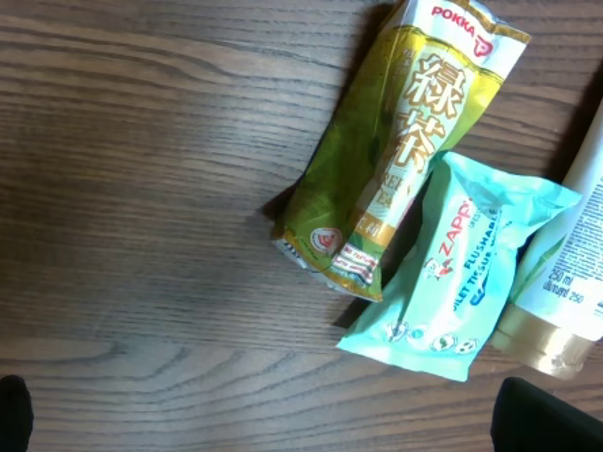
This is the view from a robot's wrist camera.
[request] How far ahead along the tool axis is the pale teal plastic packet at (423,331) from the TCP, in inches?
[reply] The pale teal plastic packet at (423,331) is 4.6 inches ahead.
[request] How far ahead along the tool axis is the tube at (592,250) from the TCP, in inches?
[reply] The tube at (592,250) is 4.8 inches ahead.
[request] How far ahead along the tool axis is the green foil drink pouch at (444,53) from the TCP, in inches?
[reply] The green foil drink pouch at (444,53) is 4.6 inches ahead.
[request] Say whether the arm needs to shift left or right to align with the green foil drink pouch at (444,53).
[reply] I'd say right.
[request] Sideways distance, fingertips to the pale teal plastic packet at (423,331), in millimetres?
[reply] About 89 millimetres right, I think.
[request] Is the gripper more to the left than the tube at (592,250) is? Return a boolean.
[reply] true
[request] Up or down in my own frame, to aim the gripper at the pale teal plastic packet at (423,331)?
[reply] In gripper coordinates, pointing straight at the pale teal plastic packet at (423,331) requires the gripper to move down.
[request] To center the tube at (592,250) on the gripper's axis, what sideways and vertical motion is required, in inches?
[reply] The alignment correction needed for the tube at (592,250) in the gripper's own frame is 6.6 inches right and 1.0 inches down.
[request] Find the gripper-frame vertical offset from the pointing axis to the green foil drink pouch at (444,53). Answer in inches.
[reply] The up/down offset of the green foil drink pouch at (444,53) from the tool axis, in the tool frame, is 2.5 inches up.
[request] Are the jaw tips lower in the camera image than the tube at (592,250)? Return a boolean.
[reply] True.
